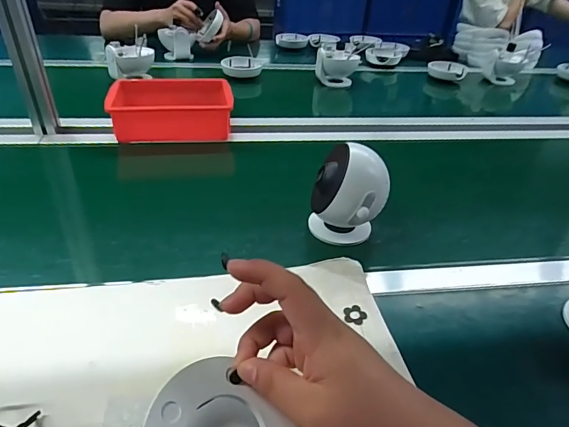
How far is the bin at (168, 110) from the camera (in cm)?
85.9
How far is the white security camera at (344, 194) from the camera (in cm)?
57.3
